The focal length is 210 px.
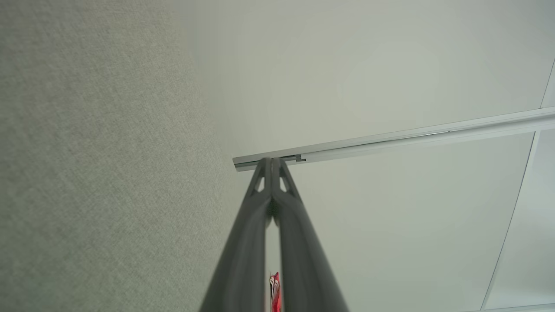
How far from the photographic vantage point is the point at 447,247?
874 millimetres

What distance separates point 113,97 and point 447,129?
2.809 feet

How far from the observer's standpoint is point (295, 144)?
0.745 metres

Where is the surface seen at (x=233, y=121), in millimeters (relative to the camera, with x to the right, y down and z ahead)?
(-149, -100, 728)

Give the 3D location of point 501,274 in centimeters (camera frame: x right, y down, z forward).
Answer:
(97.4, 54.0, 86.4)

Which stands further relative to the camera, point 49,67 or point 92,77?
point 92,77

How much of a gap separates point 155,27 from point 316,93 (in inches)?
19.11

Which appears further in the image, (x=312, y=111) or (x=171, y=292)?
(x=312, y=111)

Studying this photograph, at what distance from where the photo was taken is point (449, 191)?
766 mm

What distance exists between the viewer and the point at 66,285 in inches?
5.07

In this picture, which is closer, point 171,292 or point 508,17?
point 171,292

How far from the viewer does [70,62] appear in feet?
0.499

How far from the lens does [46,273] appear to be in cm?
11.9

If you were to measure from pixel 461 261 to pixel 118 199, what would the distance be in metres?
1.227

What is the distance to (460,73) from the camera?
0.602 meters

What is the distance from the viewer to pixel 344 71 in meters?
0.628

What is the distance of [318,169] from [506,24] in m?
0.677

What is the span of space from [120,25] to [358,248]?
41.13 inches

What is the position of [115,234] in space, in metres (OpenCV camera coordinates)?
(-0.129, 0.067, 0.165)

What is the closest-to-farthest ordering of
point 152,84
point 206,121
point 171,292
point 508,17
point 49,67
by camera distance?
point 49,67 < point 171,292 < point 152,84 < point 206,121 < point 508,17

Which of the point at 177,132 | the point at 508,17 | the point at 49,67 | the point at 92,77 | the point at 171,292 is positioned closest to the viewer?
the point at 49,67

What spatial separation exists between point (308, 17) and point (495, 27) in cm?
51.5

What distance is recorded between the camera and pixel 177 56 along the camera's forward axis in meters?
0.303
